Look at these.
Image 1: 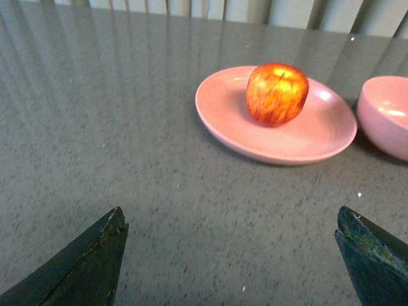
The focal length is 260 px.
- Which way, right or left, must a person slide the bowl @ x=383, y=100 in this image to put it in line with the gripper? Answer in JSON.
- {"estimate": "left"}
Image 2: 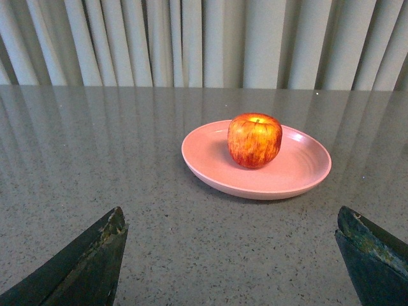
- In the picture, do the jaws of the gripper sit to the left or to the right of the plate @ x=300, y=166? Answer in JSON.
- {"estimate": "left"}
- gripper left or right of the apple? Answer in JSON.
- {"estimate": "left"}
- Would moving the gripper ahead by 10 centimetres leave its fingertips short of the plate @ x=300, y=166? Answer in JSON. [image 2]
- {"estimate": true}
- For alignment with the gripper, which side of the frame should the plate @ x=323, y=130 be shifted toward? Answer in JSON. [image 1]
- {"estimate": "left"}
